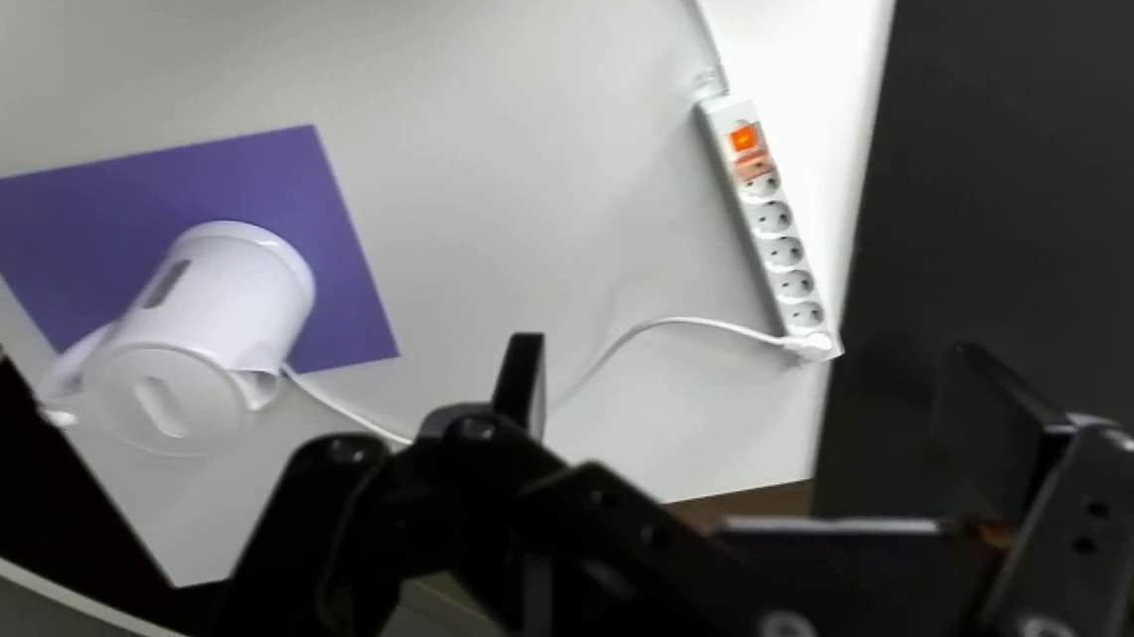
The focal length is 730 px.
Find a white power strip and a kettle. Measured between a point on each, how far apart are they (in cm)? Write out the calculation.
White power strip: pixel (777, 245), depth ≈ 73.5 cm
Kettle: pixel (216, 310), depth ≈ 58.0 cm
Offset across the image ≈ 48.6 cm
Depth offset = 73.5 - 58.0 = 15.5 cm
Distance = √(offset across the image² + depth offset²) = √(48.6² + 15.5²) = 51.0 cm
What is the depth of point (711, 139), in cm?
69.8
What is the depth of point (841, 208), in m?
0.755
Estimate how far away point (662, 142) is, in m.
0.695
